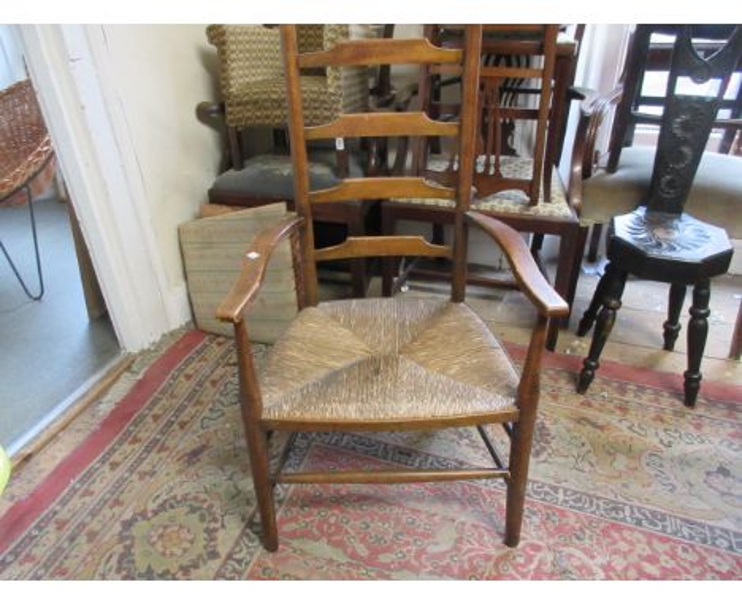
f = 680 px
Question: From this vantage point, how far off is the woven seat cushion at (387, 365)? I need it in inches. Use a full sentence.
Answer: The estimated depth of the woven seat cushion at (387, 365) from the camera is 55.1 in.

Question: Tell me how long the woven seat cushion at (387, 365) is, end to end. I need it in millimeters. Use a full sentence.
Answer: Measured along its longest side, the woven seat cushion at (387, 365) is about 500 mm.

